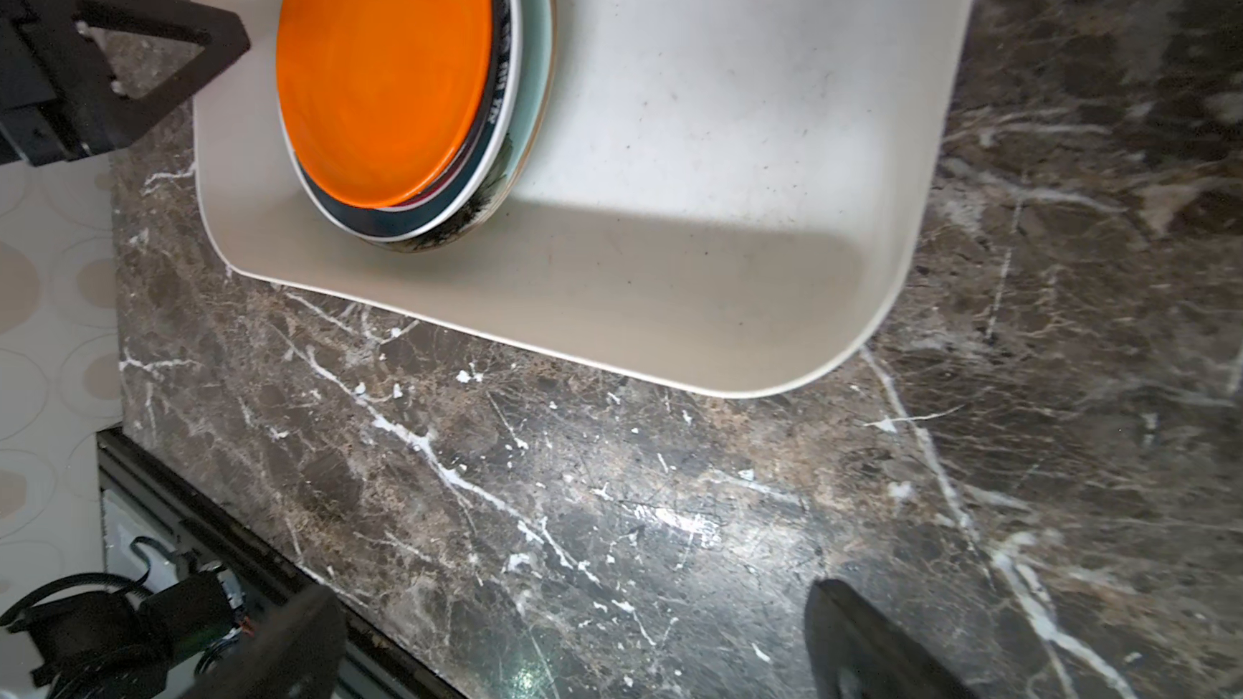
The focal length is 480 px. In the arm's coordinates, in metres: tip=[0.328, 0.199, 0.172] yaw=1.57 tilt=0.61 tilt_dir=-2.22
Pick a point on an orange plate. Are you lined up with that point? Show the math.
Orange plate: pixel (386, 17)
Spot straight below the gripper: (729, 411)
Offset right in the picture ≈ -0.180 m
Offset up in the picture ≈ 0.193 m
Picture right, in the arm's axes = (cos(yaw), sin(yaw)) = (cos(1.57), sin(1.57)) = (0.001, 1.000)
Picture up, in the arm's axes = (-sin(yaw), cos(yaw)) = (-1.000, 0.001)
Move = offset right × picture right + offset up × picture up = -0.180 × (0.001, 1.000) + 0.193 × (-1.000, 0.001) = (-0.193, -0.180) m
Goal = tip + move = (0.328, 0.199) + (-0.193, -0.180) = (0.135, 0.019) m
Length of the move = √((-0.193)² + (-0.180)²) = 0.264 m
Lined up (within 0.02 m)? 0.264 ≥ 0.02, so no
